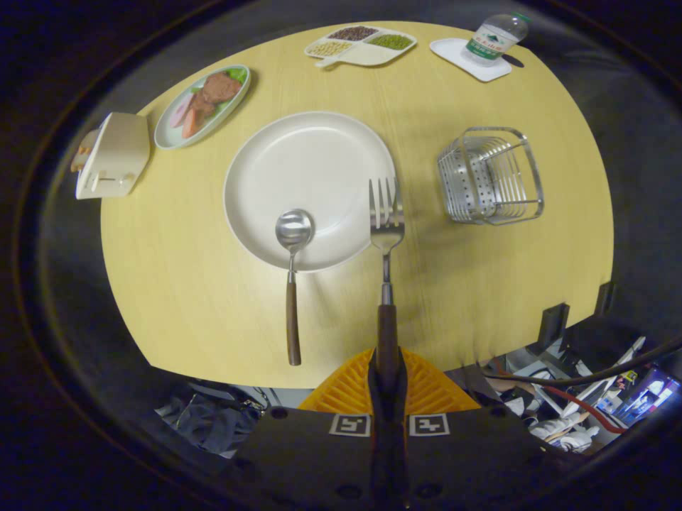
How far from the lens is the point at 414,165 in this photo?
0.850 ft

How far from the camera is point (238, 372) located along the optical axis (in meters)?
0.352

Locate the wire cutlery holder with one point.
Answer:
(492, 177)

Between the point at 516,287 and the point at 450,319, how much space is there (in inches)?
4.47

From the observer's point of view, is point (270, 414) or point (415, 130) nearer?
point (270, 414)

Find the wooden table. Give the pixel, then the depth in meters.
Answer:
(215, 306), 0.328 meters

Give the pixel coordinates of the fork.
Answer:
(386, 234)

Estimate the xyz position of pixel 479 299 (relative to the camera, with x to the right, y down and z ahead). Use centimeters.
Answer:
(18.5, 6.8, 27.1)

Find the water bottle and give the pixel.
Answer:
(495, 35)

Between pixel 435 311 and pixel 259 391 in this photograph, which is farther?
pixel 259 391

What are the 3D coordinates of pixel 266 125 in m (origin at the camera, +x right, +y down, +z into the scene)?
(-0.103, -0.184, 0.239)

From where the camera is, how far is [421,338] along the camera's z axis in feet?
0.952

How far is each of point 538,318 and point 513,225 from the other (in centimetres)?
19.0

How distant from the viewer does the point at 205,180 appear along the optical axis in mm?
295

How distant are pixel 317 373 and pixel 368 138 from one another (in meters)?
0.383

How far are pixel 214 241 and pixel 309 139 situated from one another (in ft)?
0.679

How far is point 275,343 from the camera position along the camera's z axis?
322 millimetres

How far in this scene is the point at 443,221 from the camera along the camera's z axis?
10.38 inches

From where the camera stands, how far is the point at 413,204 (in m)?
0.266

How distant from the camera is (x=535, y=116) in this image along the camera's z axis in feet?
0.704
